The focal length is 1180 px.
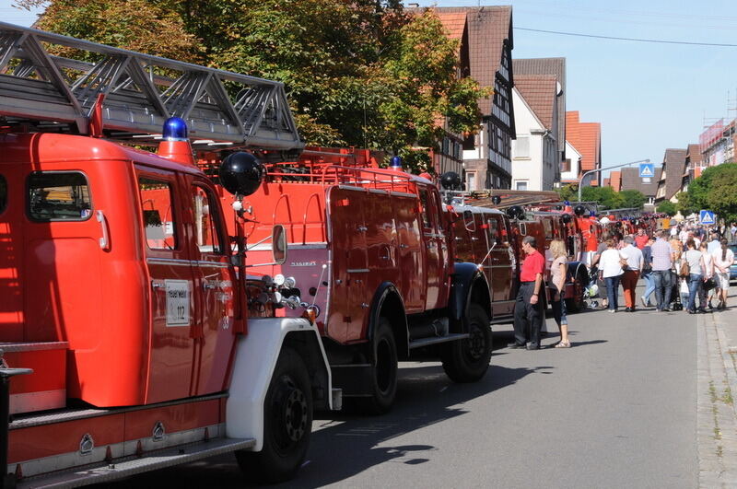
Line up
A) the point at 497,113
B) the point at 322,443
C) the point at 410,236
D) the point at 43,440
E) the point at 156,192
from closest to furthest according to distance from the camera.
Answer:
the point at 43,440 < the point at 156,192 < the point at 322,443 < the point at 410,236 < the point at 497,113

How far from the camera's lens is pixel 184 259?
7402 millimetres

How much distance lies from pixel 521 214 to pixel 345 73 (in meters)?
5.21

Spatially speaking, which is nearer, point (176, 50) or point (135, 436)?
point (135, 436)

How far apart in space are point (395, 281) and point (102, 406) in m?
5.73

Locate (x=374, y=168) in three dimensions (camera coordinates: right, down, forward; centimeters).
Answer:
(7, -87, 1334)

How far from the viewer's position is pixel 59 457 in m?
6.14

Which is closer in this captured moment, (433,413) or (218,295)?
(218,295)

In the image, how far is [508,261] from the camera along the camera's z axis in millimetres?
20516

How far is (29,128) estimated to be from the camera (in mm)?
7492

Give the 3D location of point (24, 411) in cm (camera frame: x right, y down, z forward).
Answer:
(-179, 87, 612)

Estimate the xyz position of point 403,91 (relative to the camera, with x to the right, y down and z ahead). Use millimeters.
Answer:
(827, -3564, 27453)

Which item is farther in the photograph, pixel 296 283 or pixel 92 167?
pixel 296 283

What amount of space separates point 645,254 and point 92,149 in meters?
30.6

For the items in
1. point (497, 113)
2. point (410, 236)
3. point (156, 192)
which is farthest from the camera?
point (497, 113)

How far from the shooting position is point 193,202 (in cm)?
777

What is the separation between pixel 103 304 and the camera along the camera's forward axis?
6676 millimetres

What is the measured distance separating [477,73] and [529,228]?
1701 inches

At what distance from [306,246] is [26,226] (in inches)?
157

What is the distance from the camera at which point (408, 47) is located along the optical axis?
93.8 ft

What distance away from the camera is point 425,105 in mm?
28922

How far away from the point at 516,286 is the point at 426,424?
33.1 ft

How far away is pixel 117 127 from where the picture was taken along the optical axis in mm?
8312
